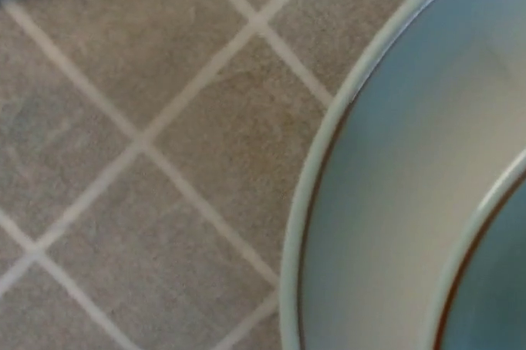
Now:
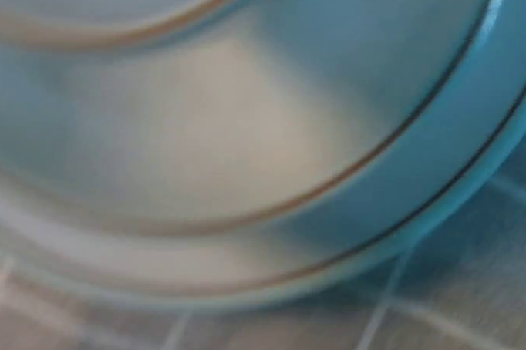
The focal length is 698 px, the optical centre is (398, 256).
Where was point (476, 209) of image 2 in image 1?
out of view
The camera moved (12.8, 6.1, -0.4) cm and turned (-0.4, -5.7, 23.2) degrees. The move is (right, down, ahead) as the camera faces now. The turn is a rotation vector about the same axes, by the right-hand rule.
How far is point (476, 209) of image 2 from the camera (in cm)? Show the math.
Match in image 1: out of view, so can't triangulate
Estimated depth ~ 18.1 cm
